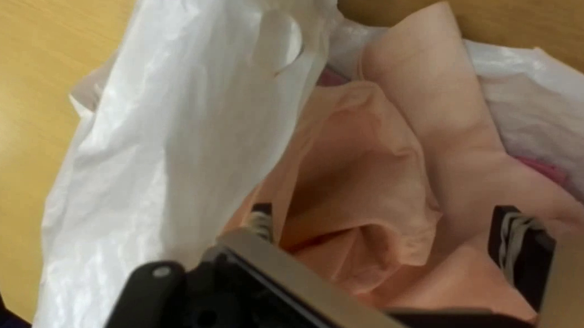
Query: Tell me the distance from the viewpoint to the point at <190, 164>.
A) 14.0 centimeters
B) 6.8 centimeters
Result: A
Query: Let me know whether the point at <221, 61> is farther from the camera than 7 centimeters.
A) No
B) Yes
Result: B
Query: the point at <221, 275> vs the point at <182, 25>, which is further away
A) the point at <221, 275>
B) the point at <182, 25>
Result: B
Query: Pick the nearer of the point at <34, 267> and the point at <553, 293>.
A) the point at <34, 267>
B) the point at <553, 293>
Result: B
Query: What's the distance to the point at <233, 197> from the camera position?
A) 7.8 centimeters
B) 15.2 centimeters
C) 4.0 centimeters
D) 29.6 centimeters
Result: B
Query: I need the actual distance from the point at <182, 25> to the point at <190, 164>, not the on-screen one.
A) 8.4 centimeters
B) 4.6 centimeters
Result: B
